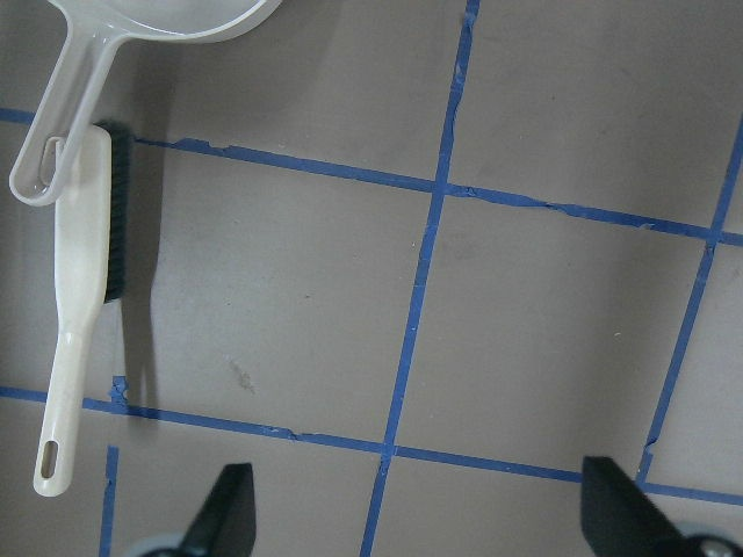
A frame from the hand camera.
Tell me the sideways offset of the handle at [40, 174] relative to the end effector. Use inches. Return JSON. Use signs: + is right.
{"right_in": -9.4}
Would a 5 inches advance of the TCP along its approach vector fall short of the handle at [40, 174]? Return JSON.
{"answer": true}
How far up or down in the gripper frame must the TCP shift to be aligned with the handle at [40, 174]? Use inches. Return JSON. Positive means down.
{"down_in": -4.1}
